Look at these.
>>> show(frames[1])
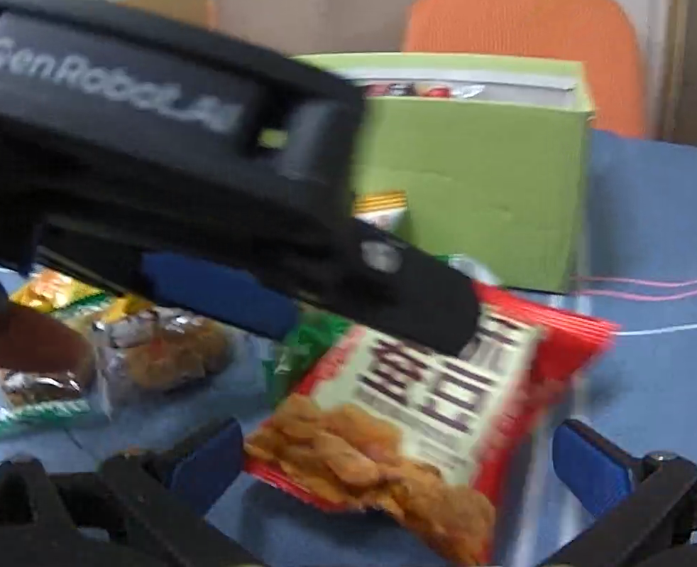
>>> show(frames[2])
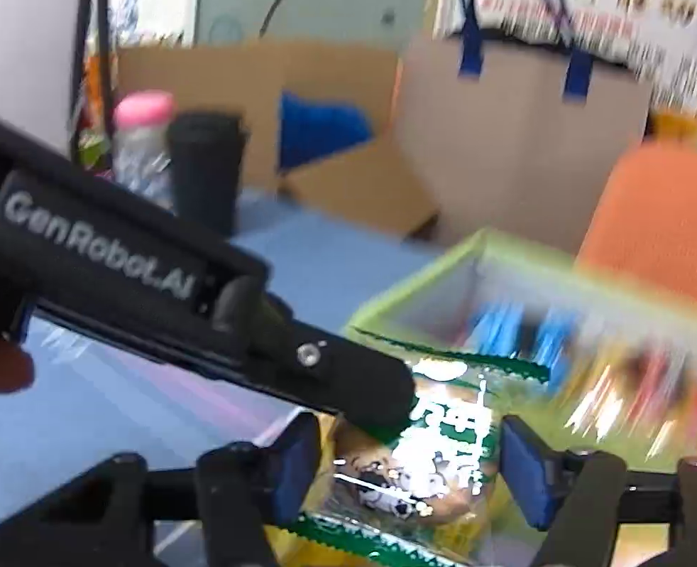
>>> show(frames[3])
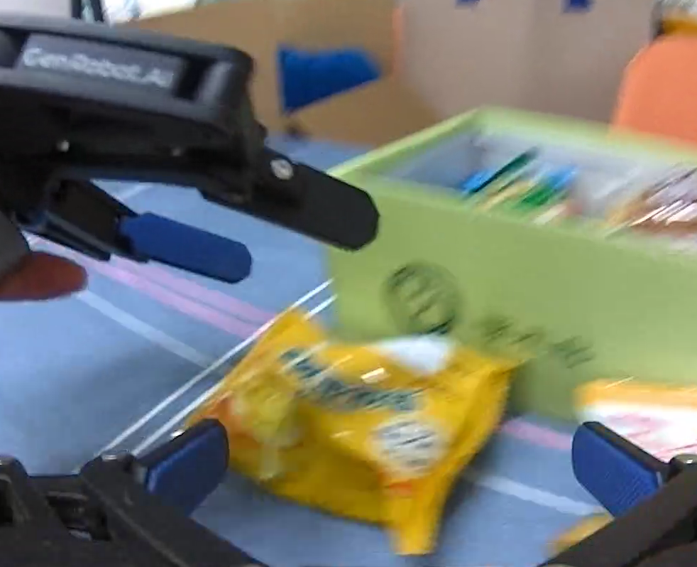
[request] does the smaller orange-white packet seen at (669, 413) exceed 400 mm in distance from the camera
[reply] nope
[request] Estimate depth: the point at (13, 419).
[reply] 235 mm
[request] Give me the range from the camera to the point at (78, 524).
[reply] 77 mm
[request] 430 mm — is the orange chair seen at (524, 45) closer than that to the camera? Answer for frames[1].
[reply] nope
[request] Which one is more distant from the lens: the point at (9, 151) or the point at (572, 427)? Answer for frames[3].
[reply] the point at (572, 427)
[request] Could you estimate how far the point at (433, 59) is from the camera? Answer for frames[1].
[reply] 345 mm
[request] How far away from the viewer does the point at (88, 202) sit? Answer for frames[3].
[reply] 178 mm
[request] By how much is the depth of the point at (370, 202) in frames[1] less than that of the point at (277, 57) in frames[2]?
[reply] 366 mm
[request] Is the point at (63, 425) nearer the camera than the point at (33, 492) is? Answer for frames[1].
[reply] nope
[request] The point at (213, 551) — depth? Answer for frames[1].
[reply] 62 mm
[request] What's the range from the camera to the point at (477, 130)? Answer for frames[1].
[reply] 204 mm
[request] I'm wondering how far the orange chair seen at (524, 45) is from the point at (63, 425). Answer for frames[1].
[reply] 709 mm
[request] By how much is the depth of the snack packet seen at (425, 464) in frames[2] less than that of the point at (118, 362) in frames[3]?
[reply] 131 mm
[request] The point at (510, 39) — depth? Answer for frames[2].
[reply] 831 mm
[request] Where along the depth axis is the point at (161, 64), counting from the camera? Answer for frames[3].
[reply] 95 mm
